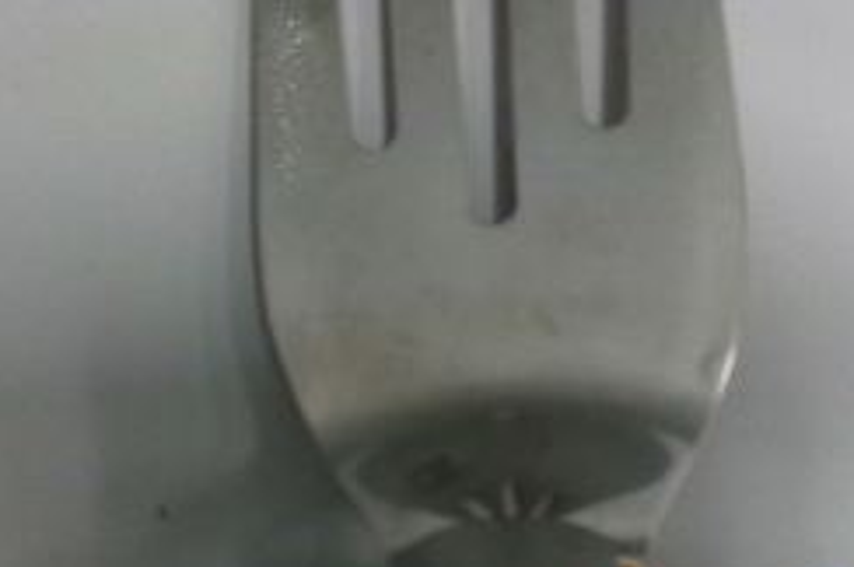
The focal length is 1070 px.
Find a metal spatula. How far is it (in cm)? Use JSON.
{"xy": [498, 183], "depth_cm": 9.3}
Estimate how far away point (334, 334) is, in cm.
9.1
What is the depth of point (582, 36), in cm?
9.6
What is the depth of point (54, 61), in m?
0.103
